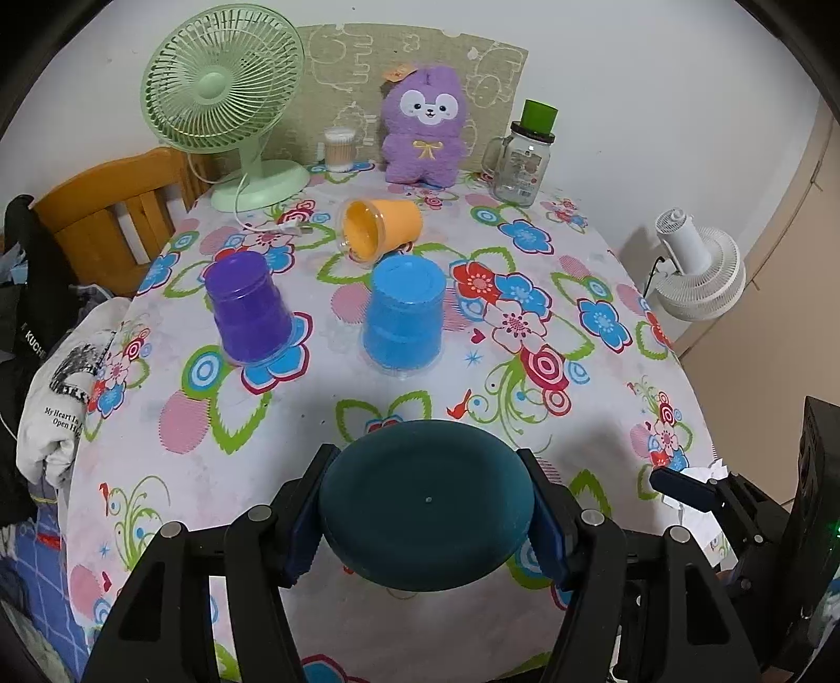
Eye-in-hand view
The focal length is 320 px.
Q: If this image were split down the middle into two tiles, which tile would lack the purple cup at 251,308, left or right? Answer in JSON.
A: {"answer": "right"}
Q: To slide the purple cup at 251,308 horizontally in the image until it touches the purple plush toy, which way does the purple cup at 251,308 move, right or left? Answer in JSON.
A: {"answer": "right"}
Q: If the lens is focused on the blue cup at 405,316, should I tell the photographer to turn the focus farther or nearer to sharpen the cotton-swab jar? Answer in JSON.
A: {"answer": "farther"}
